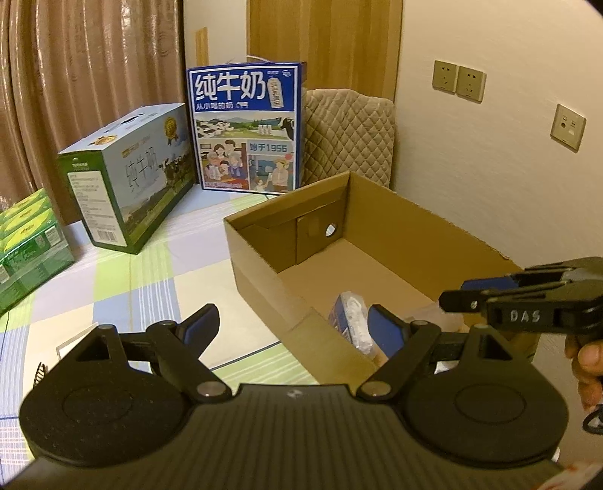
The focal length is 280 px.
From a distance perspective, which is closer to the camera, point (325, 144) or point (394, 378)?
point (394, 378)

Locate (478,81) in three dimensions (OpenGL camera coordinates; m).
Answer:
(0.487, 0.419, -0.537)

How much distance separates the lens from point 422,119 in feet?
2.474

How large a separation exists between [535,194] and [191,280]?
2.612 feet

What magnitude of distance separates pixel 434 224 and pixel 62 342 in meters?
0.556

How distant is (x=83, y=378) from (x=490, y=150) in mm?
843

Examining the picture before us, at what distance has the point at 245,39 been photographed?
512mm

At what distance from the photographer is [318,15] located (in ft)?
1.740

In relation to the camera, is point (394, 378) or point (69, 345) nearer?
point (394, 378)

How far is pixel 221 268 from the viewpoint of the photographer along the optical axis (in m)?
0.433

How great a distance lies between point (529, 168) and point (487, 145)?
137mm

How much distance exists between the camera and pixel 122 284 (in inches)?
15.53

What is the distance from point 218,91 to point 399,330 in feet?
1.727

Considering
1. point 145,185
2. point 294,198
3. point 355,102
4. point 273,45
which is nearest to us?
point 294,198

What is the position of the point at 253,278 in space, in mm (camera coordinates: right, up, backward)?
(-45, -42, -305)

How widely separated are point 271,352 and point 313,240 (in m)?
0.186

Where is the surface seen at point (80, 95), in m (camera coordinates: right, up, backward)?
(-1.004, 0.676, -0.896)

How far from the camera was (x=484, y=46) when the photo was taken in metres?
0.474

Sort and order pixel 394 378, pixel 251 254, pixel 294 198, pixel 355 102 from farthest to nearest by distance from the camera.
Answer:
1. pixel 355 102
2. pixel 294 198
3. pixel 251 254
4. pixel 394 378

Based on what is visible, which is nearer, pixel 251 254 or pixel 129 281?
pixel 251 254

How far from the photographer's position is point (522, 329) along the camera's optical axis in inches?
4.51

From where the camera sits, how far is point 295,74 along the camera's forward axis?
1.437ft

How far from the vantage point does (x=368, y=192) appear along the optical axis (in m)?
0.404
